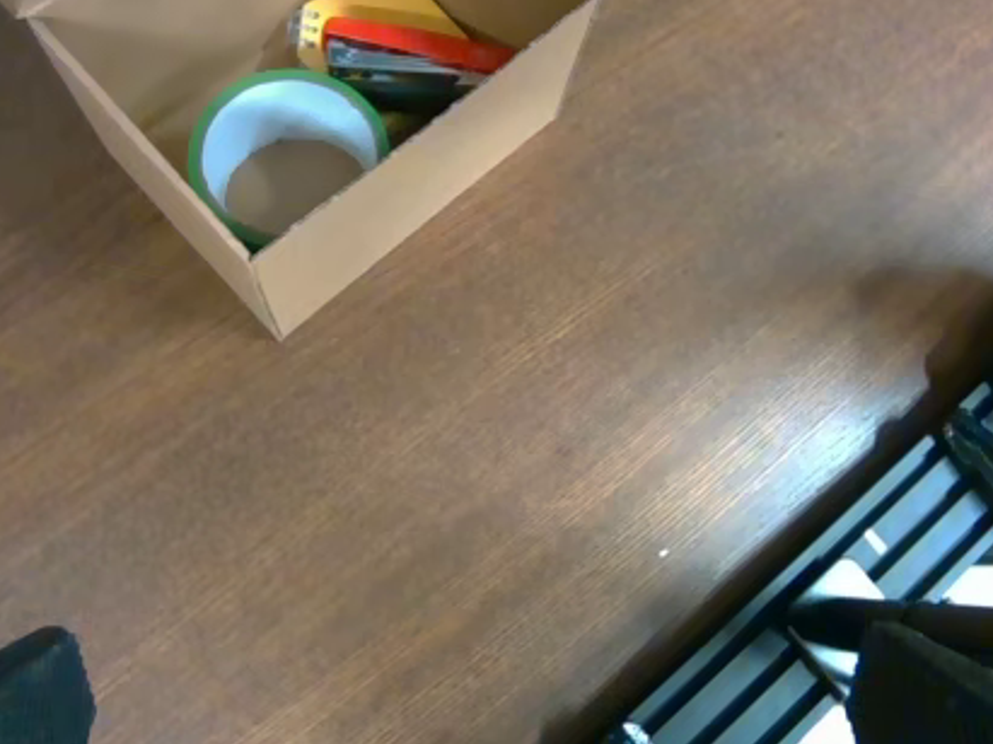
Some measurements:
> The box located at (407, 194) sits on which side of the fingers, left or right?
Left.
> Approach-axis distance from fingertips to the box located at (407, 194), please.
Around 27.8 cm.
